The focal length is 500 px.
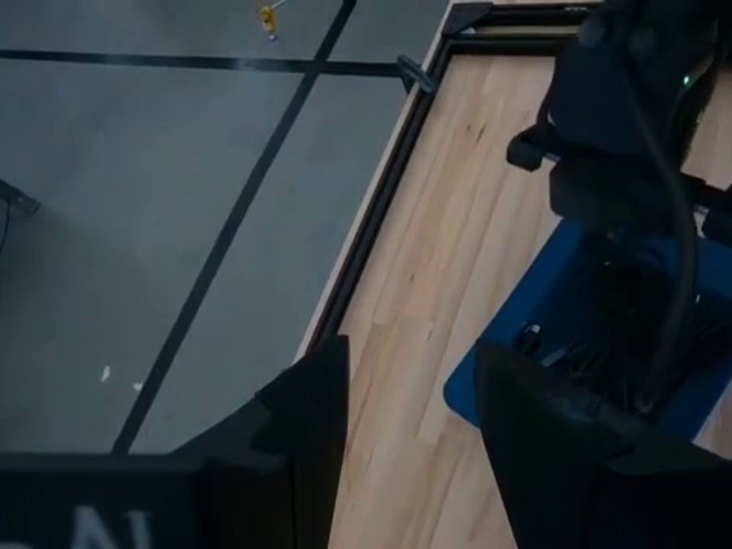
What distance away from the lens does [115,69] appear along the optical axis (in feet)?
9.27

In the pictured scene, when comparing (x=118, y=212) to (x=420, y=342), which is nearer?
(x=420, y=342)

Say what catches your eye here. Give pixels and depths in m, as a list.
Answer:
- floor [113,229]: 2.221 m

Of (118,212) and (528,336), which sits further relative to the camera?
(118,212)

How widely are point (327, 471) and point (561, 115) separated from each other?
25.0 centimetres

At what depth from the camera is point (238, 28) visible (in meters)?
2.59

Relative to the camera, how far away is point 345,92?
2.09 metres

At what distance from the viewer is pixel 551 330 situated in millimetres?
494

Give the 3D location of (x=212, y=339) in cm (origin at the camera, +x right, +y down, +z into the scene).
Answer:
(-54.7, 23.2, 176.9)

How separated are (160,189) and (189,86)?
63.8 centimetres

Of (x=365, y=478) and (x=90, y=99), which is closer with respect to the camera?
(x=365, y=478)

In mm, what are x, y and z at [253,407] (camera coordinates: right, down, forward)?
(-16, 20, 72)

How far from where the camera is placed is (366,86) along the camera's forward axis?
2055 mm

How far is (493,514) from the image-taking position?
0.46m

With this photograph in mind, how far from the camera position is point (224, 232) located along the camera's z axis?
197.6 cm

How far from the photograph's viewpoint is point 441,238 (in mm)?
599

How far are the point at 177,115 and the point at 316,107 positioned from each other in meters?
0.79

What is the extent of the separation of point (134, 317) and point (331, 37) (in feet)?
4.94
